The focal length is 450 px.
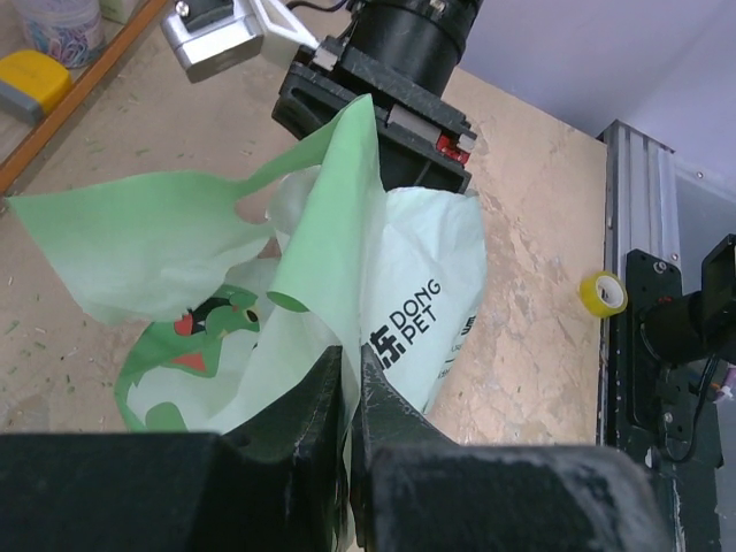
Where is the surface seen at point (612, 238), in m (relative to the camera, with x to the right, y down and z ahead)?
(0.279, -0.048, 0.519)

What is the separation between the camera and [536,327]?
438mm

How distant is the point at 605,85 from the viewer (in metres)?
0.56

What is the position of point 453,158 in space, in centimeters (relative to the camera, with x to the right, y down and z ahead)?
(4.1, -6.2, 22.8)

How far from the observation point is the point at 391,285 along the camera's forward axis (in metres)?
0.17

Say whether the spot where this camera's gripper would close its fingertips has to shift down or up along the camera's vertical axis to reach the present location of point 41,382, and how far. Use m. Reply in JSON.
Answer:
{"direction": "down", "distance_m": 0.043}

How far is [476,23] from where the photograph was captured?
526 mm

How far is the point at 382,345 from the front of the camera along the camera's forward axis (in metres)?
0.16

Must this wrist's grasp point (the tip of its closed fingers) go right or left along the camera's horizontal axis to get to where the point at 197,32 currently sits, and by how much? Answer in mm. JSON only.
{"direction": "left", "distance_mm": 71}

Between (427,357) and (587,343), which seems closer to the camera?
(427,357)

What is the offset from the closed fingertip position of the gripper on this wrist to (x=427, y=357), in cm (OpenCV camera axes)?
(2.9, 0.6, 3.0)

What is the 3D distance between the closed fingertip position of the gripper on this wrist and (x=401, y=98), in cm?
12.7

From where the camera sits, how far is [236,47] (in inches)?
8.08

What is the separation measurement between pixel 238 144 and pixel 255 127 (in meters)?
0.03

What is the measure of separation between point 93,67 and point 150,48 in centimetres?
6.8

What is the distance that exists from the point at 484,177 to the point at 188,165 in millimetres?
301

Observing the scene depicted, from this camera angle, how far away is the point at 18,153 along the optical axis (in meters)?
0.32

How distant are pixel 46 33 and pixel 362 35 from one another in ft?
0.95

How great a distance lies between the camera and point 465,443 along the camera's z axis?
0.111 ft

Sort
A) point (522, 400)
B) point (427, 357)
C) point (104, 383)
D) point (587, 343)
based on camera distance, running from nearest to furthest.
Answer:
1. point (427, 357)
2. point (104, 383)
3. point (522, 400)
4. point (587, 343)

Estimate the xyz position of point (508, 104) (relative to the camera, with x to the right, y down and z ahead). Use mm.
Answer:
(167, -217, 549)

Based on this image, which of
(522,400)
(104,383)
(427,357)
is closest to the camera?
(427,357)

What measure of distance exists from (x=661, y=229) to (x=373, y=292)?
0.52 meters

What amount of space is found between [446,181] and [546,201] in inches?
12.61

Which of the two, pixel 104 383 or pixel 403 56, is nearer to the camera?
pixel 403 56

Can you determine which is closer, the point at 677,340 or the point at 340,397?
the point at 340,397

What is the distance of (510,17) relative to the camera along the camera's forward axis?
20.12 inches
